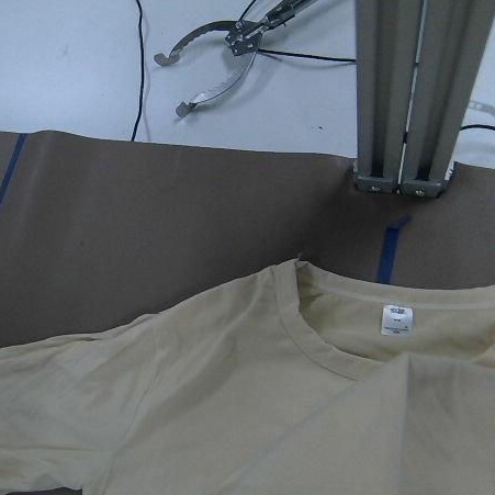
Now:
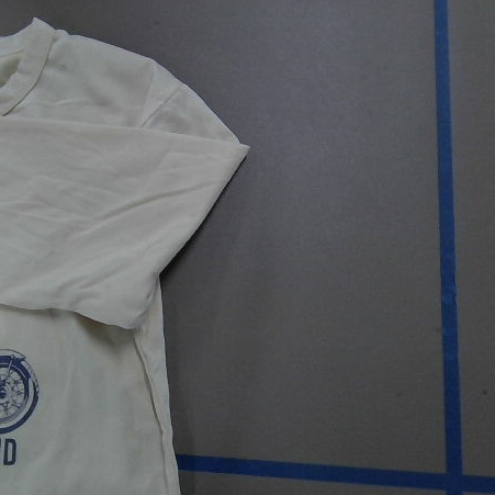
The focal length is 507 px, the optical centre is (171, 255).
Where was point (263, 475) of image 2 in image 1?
out of view
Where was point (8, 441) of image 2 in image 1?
out of view
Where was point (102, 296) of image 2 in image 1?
out of view
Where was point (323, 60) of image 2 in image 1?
out of view
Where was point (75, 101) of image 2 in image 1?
out of view
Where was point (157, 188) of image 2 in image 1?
out of view
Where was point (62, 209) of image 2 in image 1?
out of view
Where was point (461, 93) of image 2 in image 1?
out of view
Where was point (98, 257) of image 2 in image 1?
out of view
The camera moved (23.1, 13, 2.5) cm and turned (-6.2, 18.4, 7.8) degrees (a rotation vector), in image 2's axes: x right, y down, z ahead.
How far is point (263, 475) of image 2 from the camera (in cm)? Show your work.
Match in image 1: out of view, so can't triangulate
Depth by eye ≈ 32.8 cm
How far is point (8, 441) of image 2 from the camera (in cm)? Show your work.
Match in image 1: out of view, so can't triangulate
Depth by eye ≈ 33.9 cm
